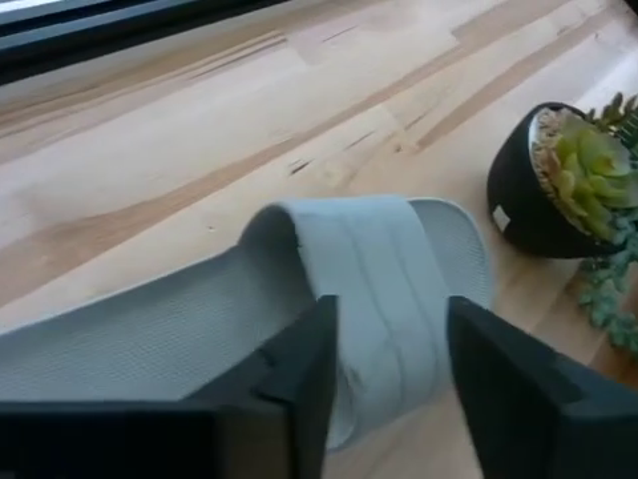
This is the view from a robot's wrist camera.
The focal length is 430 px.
**Question:** Is the small potted succulent @ (600, 177) the wrong answer to 'which is more to the right in this image, the small potted succulent @ (600, 177) or the shelved grey slide @ (387, 252)?'
**Answer:** no

**Question:** From the camera's view, which way, right or left, would the gripper need to slide to meet the small potted succulent @ (600, 177)?
**Answer:** right

